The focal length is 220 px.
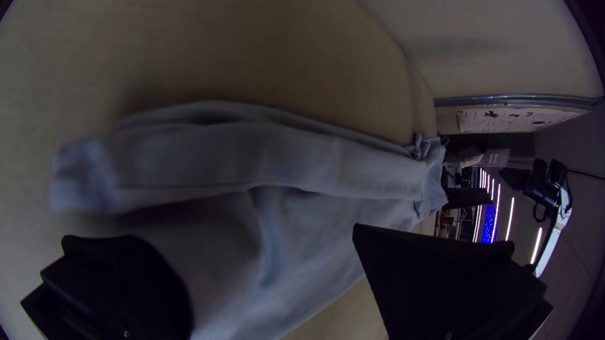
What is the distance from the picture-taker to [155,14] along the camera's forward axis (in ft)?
0.247

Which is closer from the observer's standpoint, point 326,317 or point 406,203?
point 326,317

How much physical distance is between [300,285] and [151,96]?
15.7 centimetres

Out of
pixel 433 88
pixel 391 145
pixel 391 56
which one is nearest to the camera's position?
pixel 391 145

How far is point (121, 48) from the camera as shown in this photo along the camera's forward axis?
0.220 feet

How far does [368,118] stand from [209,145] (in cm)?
20.6

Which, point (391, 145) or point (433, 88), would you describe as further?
point (433, 88)

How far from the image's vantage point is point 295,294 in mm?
150

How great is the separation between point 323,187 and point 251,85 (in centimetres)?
8.1

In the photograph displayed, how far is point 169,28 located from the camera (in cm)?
8.3

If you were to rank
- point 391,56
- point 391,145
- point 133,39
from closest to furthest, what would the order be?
1. point 133,39
2. point 391,145
3. point 391,56

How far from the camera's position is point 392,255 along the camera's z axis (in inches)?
2.67

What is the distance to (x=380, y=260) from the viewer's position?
7.5 centimetres

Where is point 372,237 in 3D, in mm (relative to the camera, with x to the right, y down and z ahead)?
(34, 26, 82)

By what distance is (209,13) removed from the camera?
0.098 meters

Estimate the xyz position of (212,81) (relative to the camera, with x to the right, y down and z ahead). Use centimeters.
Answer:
(-4.1, -4.9, 10.5)

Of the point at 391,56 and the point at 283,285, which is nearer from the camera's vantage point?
the point at 283,285

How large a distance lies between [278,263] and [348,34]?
0.825 feet

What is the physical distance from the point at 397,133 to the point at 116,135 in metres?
0.366

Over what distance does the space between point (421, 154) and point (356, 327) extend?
0.343 metres

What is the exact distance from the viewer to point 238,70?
116 millimetres

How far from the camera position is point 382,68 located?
0.292 meters

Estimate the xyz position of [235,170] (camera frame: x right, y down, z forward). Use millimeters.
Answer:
(-24, -1, 96)
